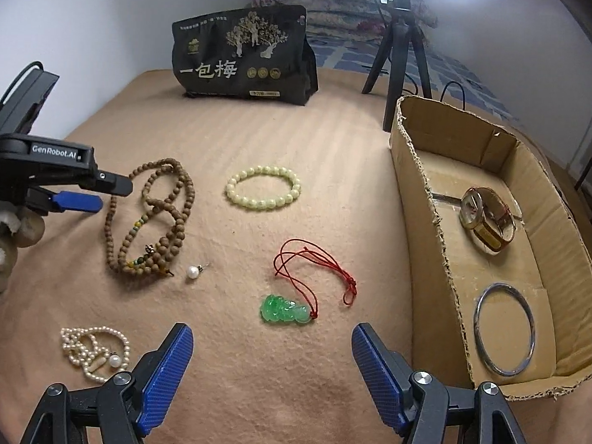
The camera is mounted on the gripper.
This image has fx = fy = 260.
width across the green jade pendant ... 1.6 centimeters
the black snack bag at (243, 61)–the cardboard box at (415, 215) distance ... 32.2 centimeters
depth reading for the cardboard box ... 14.8 centimeters
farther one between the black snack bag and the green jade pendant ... The black snack bag
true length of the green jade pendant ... 3.1 centimeters
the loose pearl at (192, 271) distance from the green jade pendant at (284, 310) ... 6.8 centimeters
